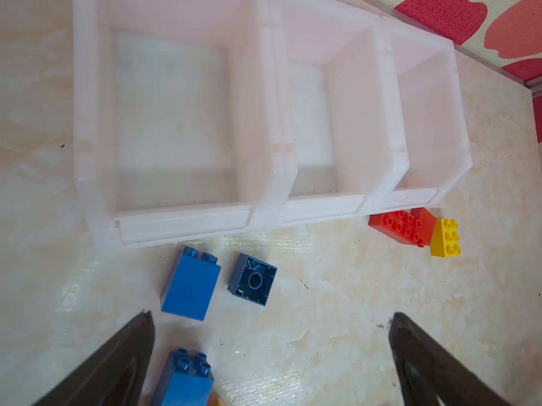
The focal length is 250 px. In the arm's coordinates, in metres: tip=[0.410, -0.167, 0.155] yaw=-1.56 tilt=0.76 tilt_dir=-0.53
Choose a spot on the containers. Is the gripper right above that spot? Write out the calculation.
Containers: pixel (275, 117)
Where the gripper would land: (209, 275)
Gap right in the image ≈ 0.031 m
Gap up in the image ≈ 0.105 m
Image right, in the arm's axes = (cos(yaw), sin(yaw)) = (cos(-1.56), sin(-1.56)) = (0.011, -1.000)
Image up, in the arm's axes = (-sin(yaw), cos(yaw)) = (1.000, 0.011)
Move = gap right · image right + gap up · image up = 0.031 · (0.011, -1.000) + 0.105 · (1.000, 0.011) = (0.105, -0.030) m
Goal = tip + move = (0.410, -0.167) + (0.105, -0.030) = (0.515, -0.197) m
Length of the move = √(0.105² + (-0.030)²) = 0.109 m
Lined up (within 0.02 m)? 0.109 ≥ 0.02, so no
